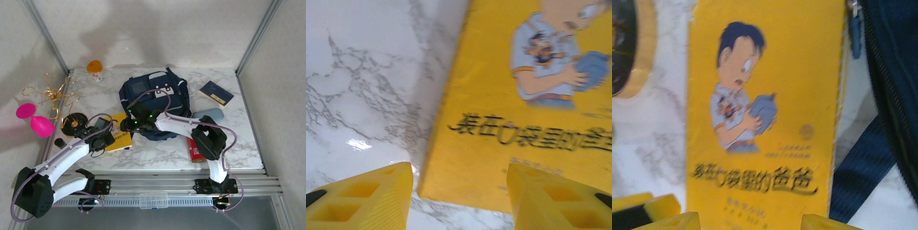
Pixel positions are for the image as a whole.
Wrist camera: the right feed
Measured along the approach axis, the fingertips are short of the disc seen at [622, 45] by 8.5 inches.
The up/down move of the end effector in its own frame that lines it up with the disc seen at [622, 45] is 2.4 inches up.
The approach depth from the fingertips to the backpack strap seen at [858, 176] is about 1.9 inches.
For alignment with the disc seen at [622, 45], the direction of travel is left.
